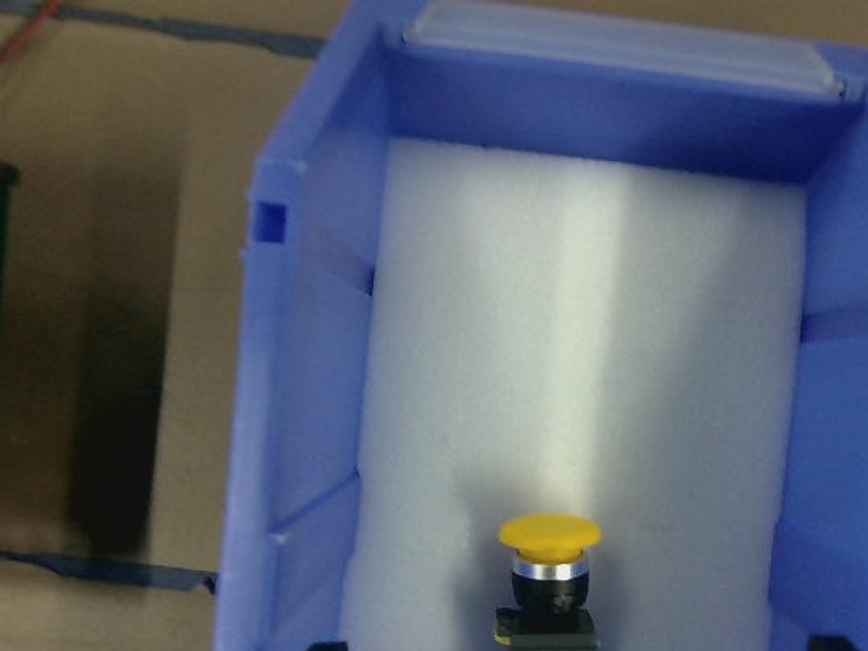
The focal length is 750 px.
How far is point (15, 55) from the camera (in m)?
0.328
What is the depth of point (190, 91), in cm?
33.0
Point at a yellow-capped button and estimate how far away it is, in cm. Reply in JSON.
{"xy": [545, 539], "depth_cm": 28.0}
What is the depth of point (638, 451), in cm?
31.1
